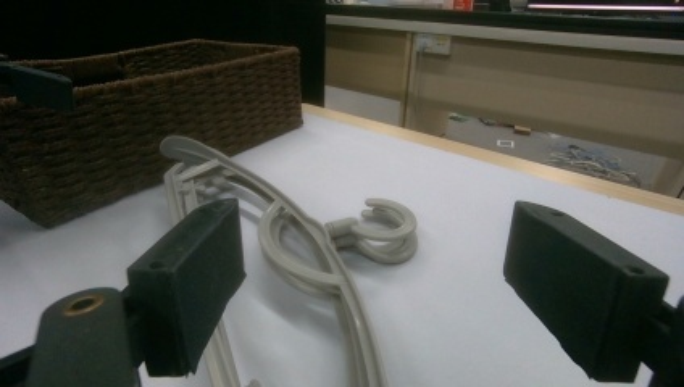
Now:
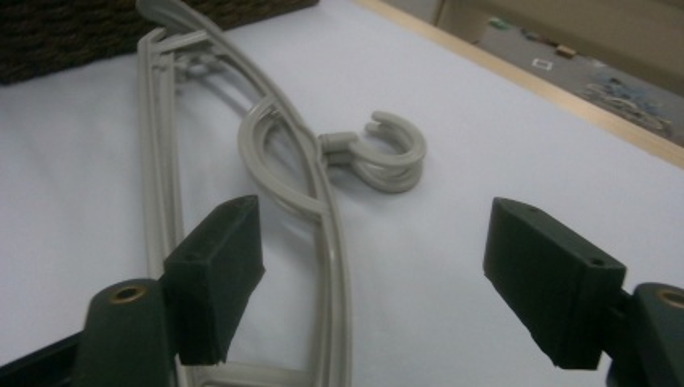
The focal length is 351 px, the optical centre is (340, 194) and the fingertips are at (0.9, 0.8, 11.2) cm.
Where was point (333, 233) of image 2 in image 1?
[353, 300]
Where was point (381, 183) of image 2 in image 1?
[384, 256]
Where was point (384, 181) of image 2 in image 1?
[387, 254]
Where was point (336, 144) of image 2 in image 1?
[340, 228]
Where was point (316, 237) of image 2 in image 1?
[338, 311]
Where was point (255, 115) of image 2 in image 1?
[269, 216]
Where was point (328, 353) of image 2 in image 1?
out of view
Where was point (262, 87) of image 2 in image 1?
[270, 195]
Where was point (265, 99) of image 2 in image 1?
[274, 203]
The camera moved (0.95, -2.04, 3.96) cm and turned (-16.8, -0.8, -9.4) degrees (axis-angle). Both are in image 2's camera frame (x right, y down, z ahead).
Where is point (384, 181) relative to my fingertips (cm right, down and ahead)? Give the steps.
In image 1: (387, 254)
Lens distortion: small
With the camera's turn undone = (387, 254) rotated by (16.8, 0.8, 9.4) degrees = (390, 158)
Disparity in y = 158 − 181 = -23 px
Pixels from centre = 158 − 194 = -36 px
Depth = (focal length × move down − pixels from centre × move ahead) ÷ disparity = (351 × (-2.04) − (-36) × 3.96) ÷ (-23) = (-716.04 − (-142.56)) ÷ (-23) = -573.48 ÷ (-23) = 24.9 cm
Right of the camera = (x − centre x) × depth ÷ focal length = (384 − 340) × 24.9 ÷ 351 = 3.1 cm
Down from the camera = (y − centre y) × depth ÷ focal length = (181 − 194) × 24.9 ÷ 351 = -0.9 cm
Offset = (right, down, depth) − fingertips = (3.1, -0.9, 24.9) − (0.9, 0.8, 11.2) = (2.2, -1.7, 13.7) cm
If I closed now, would that point be between the fingertips? no
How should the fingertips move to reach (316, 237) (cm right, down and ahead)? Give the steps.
In image 1: (338, 311)
Lens distortion: small
With the camera's turn undone = (338, 311) rotated by (16.8, 0.8, 9.4) degrees = (333, 203)
Disparity in y = 203 − 237 = -34 px
Pixels from centre = 203 − 194 = 9 px
Depth = (focal length × move down − pixels from centre × move ahead) ÷ disparity = (351 × (-2.04) − 9 × 3.96) ÷ (-34) = (-716.04 − 35.64) ÷ (-34) = -751.68 ÷ (-34) = 22.1 cm
Right of the camera = (x − centre x) × depth ÷ focal length = (316 − 340) × 22.1 ÷ 351 = -1.5 cm
Down from the camera = (y − centre y) × depth ÷ focal length = (237 − 194) × 22.1 ÷ 351 = 2.7 cm
Offset = (right, down, depth) − fingertips = (-1.5, 2.7, 22.1) − (0.9, 0.8, 11.2) = (-2.4, 1.9, 10.9) cm
If I closed now, would that point be between the fingertips? no
